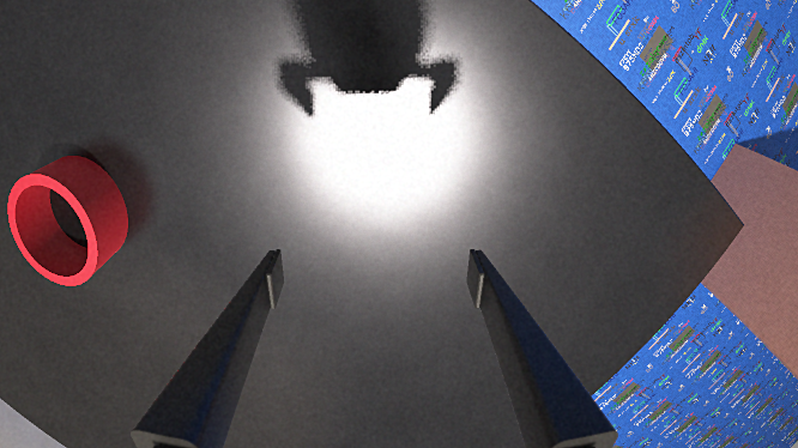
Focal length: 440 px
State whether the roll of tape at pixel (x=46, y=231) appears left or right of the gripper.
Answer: left
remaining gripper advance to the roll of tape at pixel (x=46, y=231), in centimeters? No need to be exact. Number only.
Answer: 13
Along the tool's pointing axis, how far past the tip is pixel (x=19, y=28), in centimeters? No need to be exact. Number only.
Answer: 15
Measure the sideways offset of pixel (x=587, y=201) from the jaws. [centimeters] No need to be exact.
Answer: 16 to the right
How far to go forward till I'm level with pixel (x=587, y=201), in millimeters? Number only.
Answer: 145
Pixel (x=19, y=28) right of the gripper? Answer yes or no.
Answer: no
